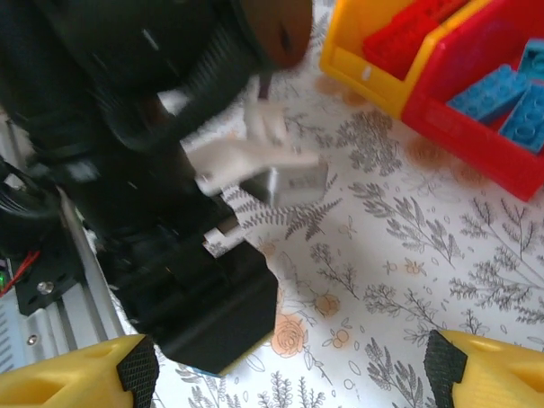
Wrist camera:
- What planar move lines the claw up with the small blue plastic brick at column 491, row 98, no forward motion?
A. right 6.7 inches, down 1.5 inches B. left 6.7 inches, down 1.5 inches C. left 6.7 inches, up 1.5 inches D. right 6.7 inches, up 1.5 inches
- D.
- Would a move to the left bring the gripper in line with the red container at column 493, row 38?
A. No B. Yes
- A.
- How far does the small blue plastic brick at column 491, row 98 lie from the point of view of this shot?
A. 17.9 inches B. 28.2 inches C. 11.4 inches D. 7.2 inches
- C.
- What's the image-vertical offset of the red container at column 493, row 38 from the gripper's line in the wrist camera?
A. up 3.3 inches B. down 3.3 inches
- A.
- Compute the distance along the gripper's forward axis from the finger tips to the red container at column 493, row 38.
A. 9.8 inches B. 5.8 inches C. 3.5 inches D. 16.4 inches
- A.
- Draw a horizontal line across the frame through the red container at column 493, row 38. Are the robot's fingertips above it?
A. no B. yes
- A.
